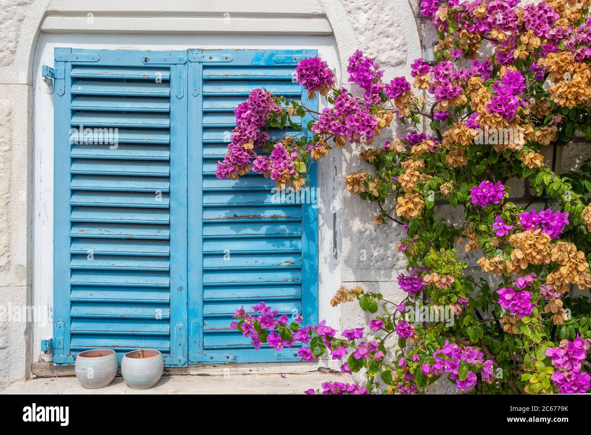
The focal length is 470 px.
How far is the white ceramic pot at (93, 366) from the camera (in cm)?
262.3
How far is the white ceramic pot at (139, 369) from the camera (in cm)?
262.7
